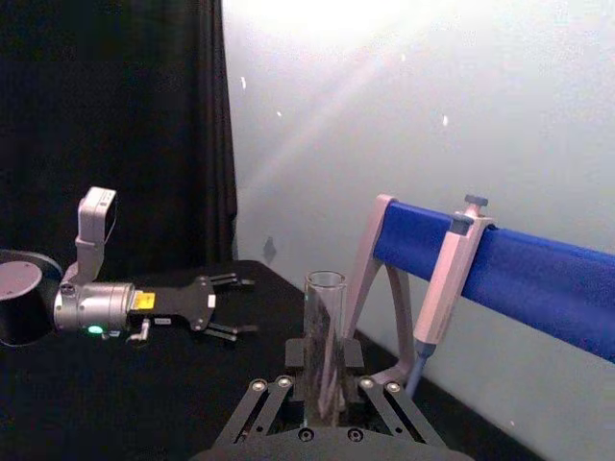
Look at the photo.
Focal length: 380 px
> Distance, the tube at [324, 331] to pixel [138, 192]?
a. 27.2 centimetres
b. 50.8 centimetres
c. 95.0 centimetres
c
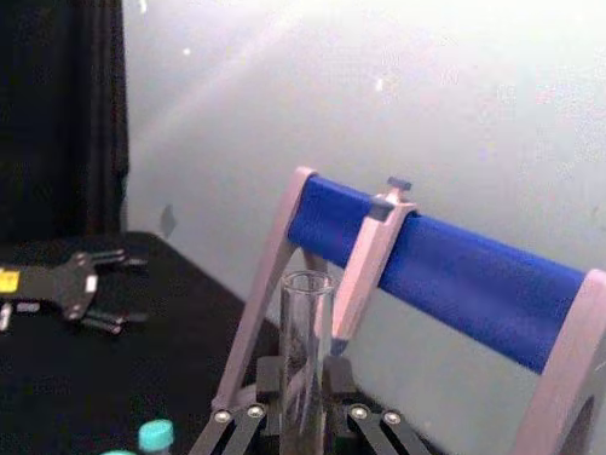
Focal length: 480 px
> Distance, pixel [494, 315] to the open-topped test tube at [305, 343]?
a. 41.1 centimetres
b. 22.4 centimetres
b
